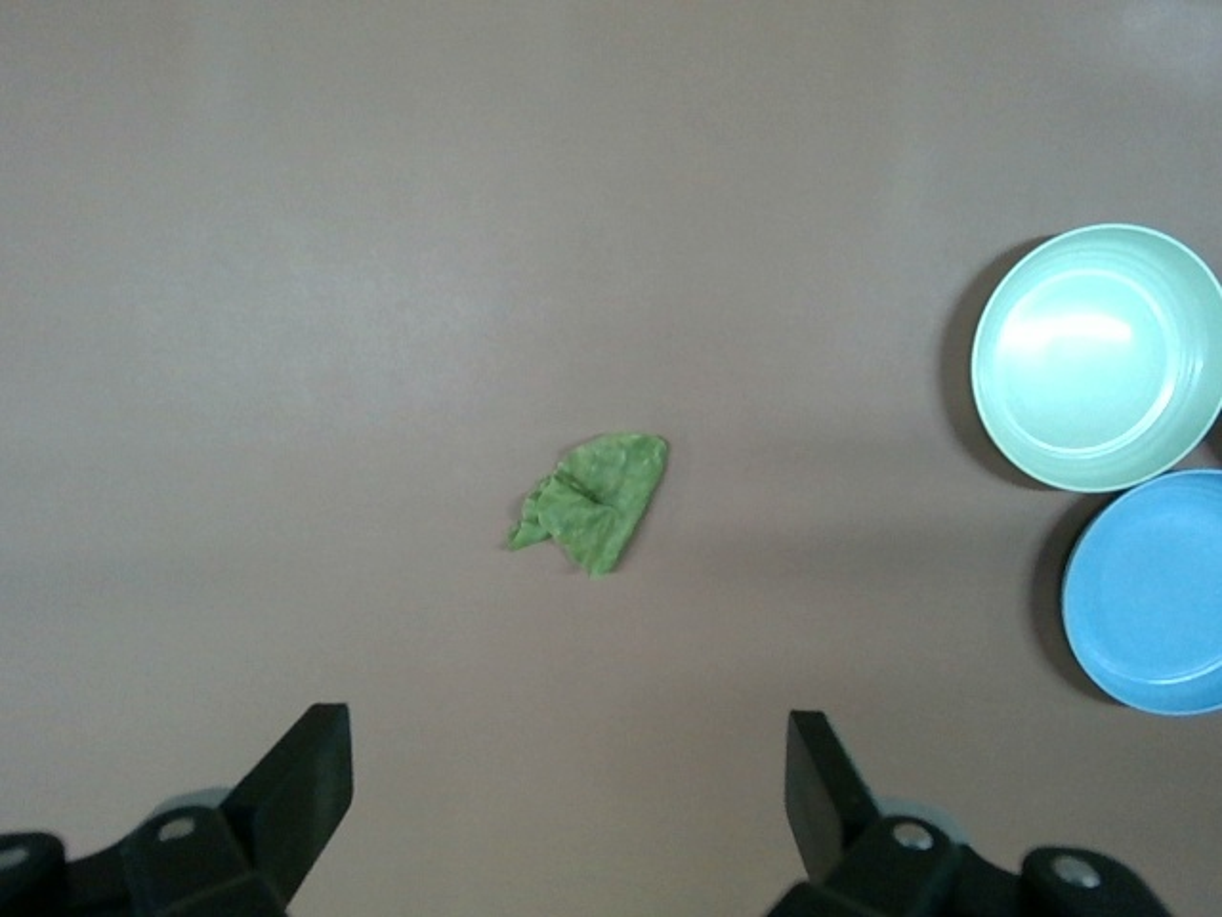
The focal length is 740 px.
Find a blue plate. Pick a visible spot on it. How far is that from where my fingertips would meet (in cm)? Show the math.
Where the fingertips would meet: pixel (570, 746), depth ≈ 16.4 cm
Blue plate: pixel (1142, 577), depth ≈ 58.9 cm
Forward = object depth − fingertip depth = 58.9 − 16.4 = 42.5 cm
Right of the fingertips ≈ 43.3 cm
Down from the fingertips ≈ 2.7 cm
Total distance = √(forward² + right² + down²) = √(42.5² + 43.3² + 2.7²) = 60.7 cm
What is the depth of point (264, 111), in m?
0.547
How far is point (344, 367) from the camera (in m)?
0.571
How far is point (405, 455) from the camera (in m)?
0.580
